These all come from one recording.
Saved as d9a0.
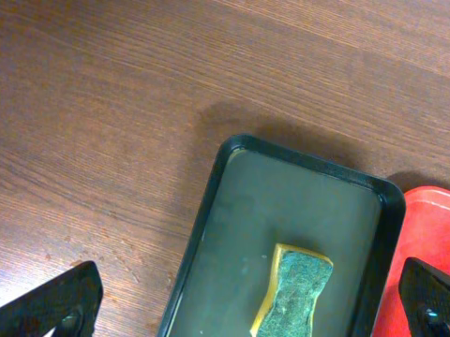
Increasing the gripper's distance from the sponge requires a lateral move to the left.
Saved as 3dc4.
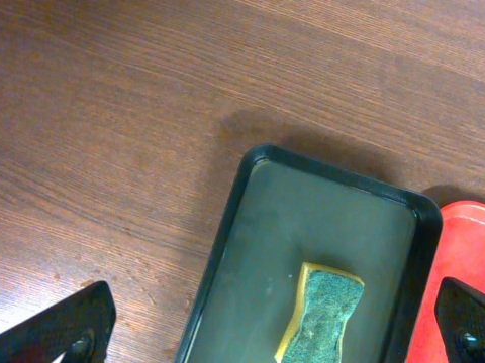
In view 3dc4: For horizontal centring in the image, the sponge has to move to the left.
